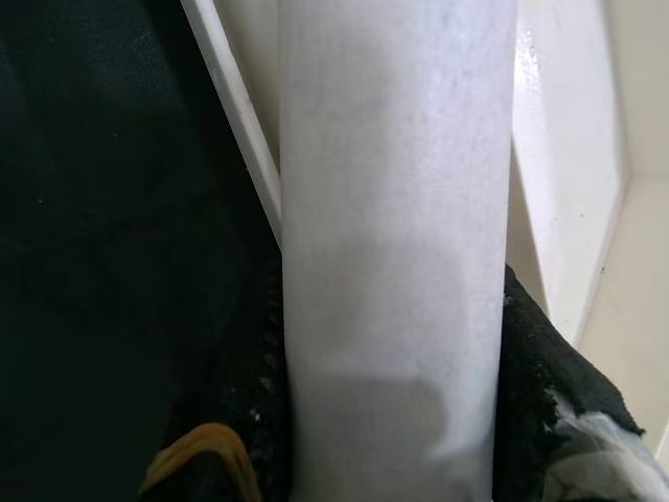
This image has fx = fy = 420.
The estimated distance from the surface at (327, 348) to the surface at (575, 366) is 35mm.
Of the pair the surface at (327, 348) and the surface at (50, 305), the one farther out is the surface at (50, 305).
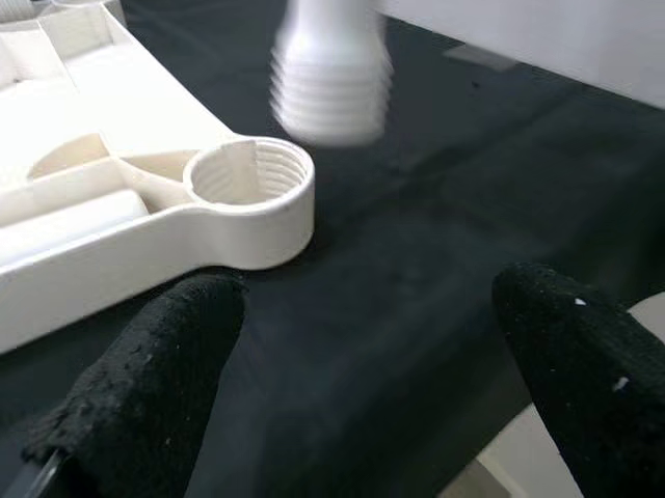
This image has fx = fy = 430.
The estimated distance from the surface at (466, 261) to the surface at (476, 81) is 252mm.
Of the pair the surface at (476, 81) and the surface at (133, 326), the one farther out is the surface at (476, 81).
